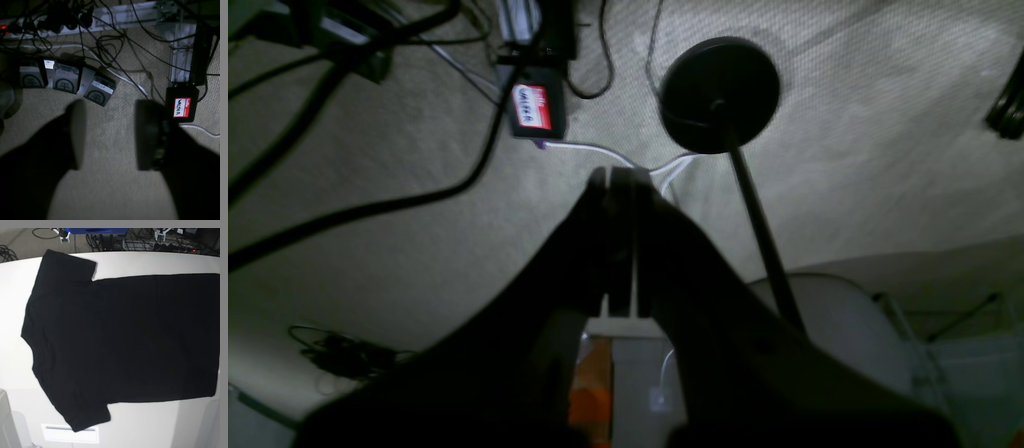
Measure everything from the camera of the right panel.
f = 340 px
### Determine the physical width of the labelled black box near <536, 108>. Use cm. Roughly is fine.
10

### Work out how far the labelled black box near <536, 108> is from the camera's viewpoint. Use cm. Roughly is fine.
57

